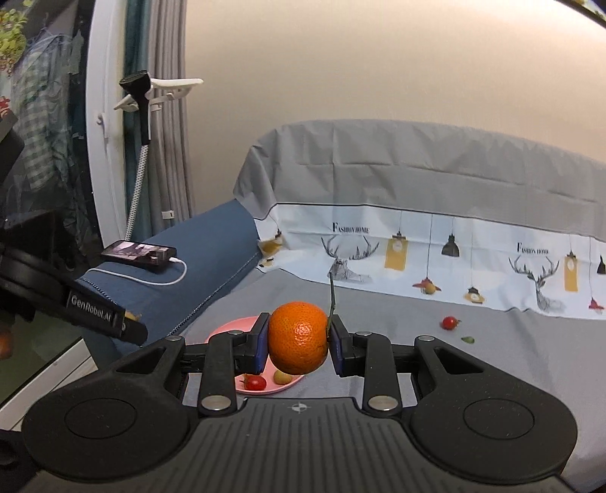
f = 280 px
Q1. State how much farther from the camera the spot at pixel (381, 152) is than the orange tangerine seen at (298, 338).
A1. Roughly 67.1 cm.

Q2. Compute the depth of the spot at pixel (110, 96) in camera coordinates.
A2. Roughly 87.2 cm.

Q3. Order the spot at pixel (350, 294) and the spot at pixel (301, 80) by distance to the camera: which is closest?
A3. The spot at pixel (350, 294).

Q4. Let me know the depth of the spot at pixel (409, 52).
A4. Roughly 73.6 cm.

